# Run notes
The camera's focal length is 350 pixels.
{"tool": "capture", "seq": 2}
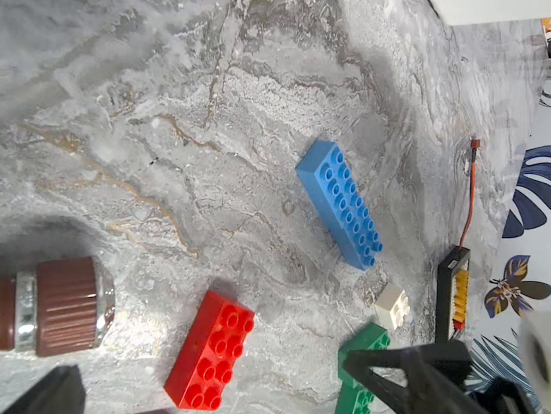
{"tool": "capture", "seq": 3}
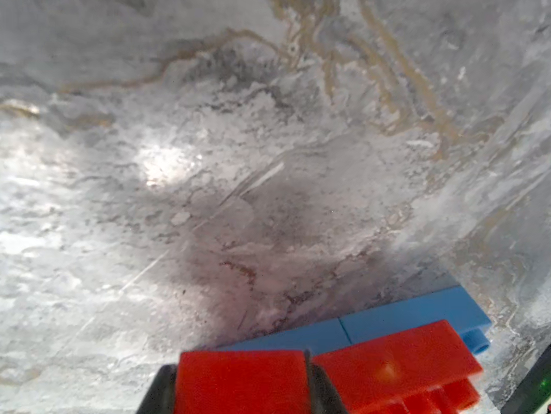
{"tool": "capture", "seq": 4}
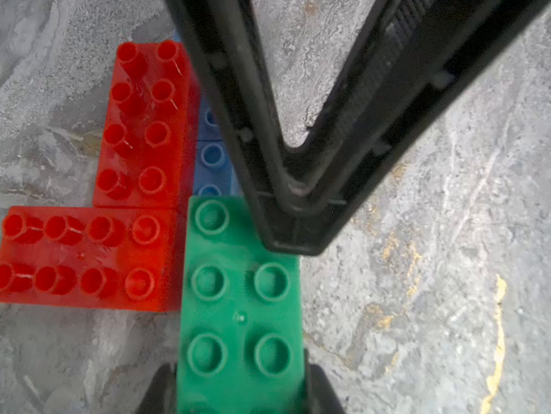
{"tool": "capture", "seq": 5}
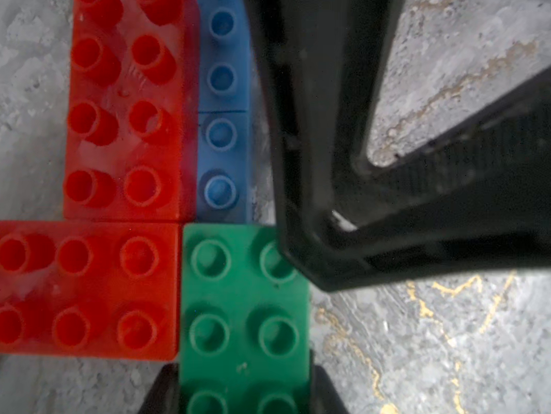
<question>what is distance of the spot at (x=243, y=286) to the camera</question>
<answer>about 0.087m</answer>
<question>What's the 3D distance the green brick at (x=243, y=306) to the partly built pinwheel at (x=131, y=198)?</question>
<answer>about 0.038m</answer>
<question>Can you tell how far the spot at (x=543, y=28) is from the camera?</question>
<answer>about 0.124m</answer>
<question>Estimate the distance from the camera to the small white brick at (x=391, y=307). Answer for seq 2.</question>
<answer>about 0.390m</answer>
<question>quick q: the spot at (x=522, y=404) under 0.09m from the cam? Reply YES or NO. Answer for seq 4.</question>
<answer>NO</answer>
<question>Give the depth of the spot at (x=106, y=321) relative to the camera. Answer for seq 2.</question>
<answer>about 0.145m</answer>
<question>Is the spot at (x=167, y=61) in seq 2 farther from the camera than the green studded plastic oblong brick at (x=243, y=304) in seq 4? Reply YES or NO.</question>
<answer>YES</answer>
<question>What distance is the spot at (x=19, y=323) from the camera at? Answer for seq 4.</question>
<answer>about 0.145m</answer>
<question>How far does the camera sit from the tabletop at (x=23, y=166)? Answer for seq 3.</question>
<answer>about 0.069m</answer>
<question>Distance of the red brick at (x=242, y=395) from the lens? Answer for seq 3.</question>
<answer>about 0.085m</answer>
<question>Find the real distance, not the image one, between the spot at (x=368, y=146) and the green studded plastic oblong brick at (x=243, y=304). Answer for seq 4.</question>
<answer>about 0.050m</answer>
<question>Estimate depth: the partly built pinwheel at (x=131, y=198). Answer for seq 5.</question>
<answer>about 0.086m</answer>
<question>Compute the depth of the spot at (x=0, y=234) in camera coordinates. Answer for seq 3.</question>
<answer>about 0.077m</answer>
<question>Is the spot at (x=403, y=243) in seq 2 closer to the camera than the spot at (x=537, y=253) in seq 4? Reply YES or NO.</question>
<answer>NO</answer>
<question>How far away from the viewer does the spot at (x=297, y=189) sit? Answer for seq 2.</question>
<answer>about 0.273m</answer>
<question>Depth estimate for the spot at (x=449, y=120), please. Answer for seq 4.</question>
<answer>about 0.162m</answer>
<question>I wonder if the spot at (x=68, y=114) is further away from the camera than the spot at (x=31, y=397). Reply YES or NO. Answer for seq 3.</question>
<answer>NO</answer>
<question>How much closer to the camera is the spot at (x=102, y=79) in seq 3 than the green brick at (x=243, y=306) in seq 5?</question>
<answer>0.022m</answer>
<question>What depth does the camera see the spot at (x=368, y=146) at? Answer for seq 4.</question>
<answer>about 0.073m</answer>
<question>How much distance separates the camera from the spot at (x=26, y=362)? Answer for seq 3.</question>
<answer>about 0.106m</answer>
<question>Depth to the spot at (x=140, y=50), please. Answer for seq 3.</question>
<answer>about 0.064m</answer>
